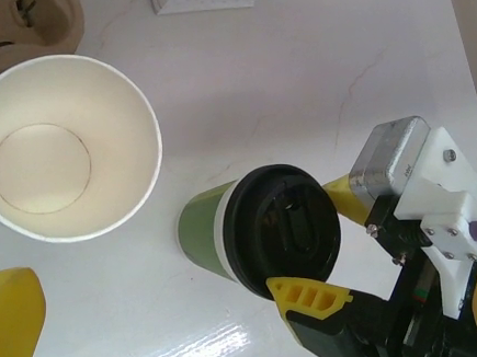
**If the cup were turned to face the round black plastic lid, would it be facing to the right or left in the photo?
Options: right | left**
right

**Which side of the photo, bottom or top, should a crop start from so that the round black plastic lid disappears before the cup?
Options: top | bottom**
bottom

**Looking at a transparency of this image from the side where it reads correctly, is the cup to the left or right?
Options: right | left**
left

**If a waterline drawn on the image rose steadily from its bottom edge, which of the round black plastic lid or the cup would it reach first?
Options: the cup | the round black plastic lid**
the round black plastic lid

